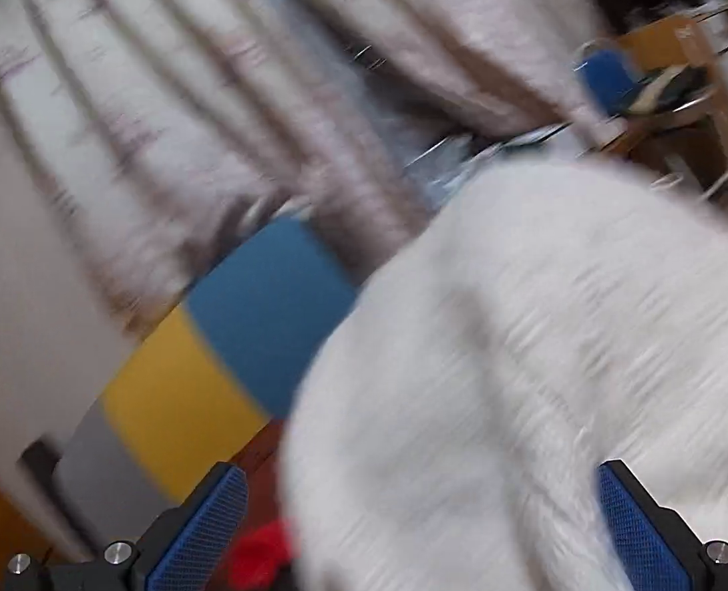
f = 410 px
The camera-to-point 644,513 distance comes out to 2.6 in.
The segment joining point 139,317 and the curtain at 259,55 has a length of 31.3 in.
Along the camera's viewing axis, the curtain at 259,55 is 37.6 in out.
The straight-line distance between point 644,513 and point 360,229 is 42.1 in.
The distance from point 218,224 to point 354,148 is 16.4 in.
